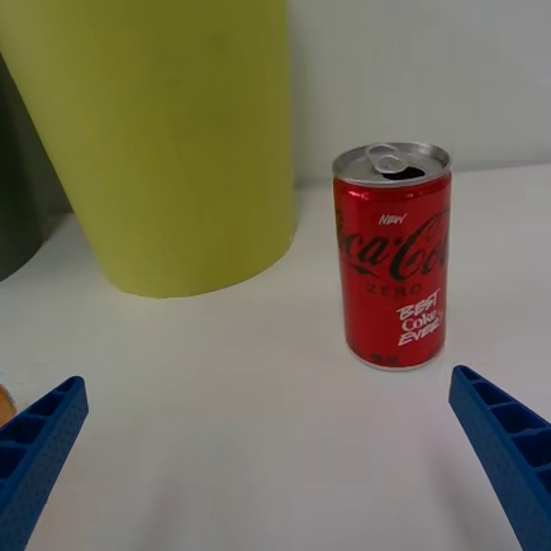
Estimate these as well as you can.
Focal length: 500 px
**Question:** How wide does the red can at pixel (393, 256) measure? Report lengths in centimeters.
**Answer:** 4.9 cm

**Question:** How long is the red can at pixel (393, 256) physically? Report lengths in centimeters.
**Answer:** 11.1 cm

